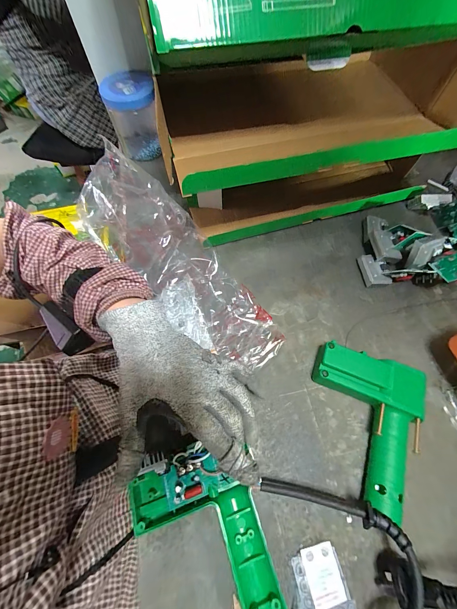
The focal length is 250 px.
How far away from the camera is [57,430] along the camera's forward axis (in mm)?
264

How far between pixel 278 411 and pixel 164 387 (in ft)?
0.461

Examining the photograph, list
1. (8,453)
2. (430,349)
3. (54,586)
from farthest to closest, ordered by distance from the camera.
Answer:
(430,349)
(54,586)
(8,453)

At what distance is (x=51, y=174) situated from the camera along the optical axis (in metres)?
1.430

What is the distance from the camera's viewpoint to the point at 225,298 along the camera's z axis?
0.323 m

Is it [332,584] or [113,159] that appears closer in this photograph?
[332,584]

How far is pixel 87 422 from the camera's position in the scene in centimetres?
38.1

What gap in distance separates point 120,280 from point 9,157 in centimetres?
189.1

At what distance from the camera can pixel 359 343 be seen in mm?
317

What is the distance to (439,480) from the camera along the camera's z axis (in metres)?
0.266

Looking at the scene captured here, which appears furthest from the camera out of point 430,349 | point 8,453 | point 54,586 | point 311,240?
point 311,240

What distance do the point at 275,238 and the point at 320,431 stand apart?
0.257 meters

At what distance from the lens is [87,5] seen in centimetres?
36.2

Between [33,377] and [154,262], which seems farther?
[154,262]

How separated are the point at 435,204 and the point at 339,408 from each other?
13.35 inches

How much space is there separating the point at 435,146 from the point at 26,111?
2226 mm

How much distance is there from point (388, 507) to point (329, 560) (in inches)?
2.84

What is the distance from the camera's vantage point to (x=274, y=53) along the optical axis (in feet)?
0.781

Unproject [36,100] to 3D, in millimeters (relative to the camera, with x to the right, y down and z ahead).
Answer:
(-584, -624, 726)

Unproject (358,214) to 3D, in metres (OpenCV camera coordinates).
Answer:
(0.210, -0.147, 0.404)

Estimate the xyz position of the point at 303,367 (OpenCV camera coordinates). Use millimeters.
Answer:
(89, 74, 307)

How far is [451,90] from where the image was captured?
0.316m

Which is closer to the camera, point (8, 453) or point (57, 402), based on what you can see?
point (8, 453)
